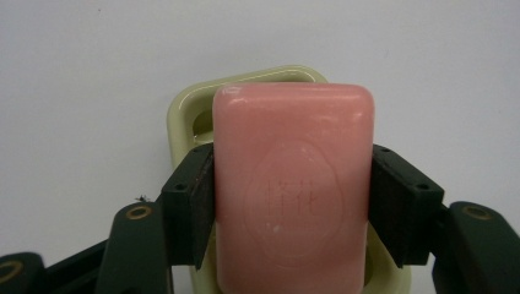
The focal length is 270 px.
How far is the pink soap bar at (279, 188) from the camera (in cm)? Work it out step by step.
Actual span ≈ 4.7 cm
Edges: (216, 188), (368, 188)
Span in pixels = 368 - 216 = 152 px
Distance = focal length · actual span / span in pixels = 270 · 4.7 / 152 = 8.3 cm
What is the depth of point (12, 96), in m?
0.168
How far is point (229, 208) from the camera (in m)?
0.080
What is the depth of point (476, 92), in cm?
17.8
